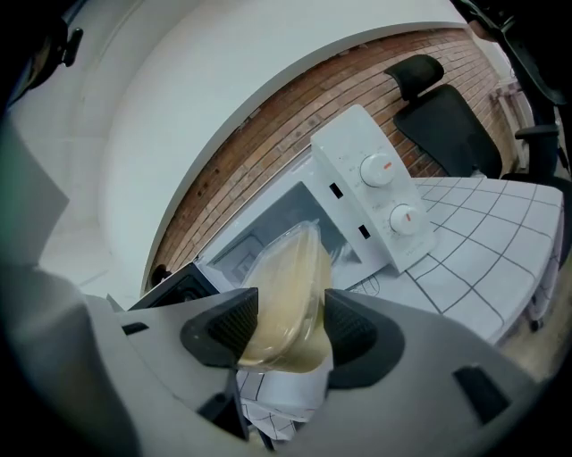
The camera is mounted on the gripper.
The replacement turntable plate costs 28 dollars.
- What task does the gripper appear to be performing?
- It appears to be moving a plastic food container into or out of a microwave oven.
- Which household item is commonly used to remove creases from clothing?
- An iron
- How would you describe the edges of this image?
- The image has a wide fisheye view with strong curvature and dark corners.
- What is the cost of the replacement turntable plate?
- 28 dollars
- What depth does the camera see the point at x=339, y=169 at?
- It's 150 millimeters away.
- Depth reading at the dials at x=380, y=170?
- Looks like 128 millimeters.
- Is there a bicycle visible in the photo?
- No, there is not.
